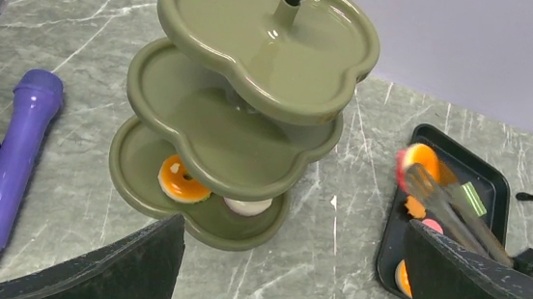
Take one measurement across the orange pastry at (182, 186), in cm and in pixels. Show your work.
Actual size: about 6.4 cm
Edge pixels: (162, 164), (197, 202)
Apparent size = sqrt((197 - 162)^2 + (202 - 164)^2) = 52 px
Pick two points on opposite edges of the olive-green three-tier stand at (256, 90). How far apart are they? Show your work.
Actual size: about 23.3 cm
Edge pixels: (154, 42), (341, 131)
Apparent size = sqrt((341 - 154)^2 + (131 - 42)^2) = 207 px
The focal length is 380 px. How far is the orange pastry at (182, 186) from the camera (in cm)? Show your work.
Distance = focal length * actual size / apparent size = 380 * 6.4 / 52 = 46.8 cm
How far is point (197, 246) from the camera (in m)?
0.490
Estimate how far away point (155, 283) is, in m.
0.122
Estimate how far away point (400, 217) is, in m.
0.641
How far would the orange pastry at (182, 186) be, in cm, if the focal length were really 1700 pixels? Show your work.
Distance = focal length * actual size / apparent size = 1700 * 6.4 / 52 = 209.2 cm
